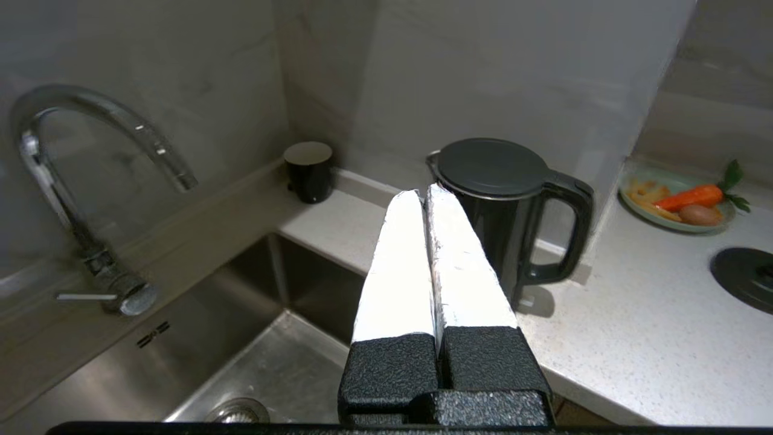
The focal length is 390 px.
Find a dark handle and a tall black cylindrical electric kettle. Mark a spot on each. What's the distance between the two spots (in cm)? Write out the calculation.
Dark handle: pixel (567, 189), depth: about 42.3 cm
Tall black cylindrical electric kettle: pixel (500, 180), depth: about 43.0 cm
Offset across the image: about 7.2 cm
Depth offset = 43.0 - 42.3 = 0.7 cm
Total distance = sqrt(offset across the image^2 + depth offset^2) = sqrt(7.2^2 + 0.7^2) = 7.2 cm
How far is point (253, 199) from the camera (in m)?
0.767
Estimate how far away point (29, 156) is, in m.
0.397
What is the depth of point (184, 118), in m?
0.627
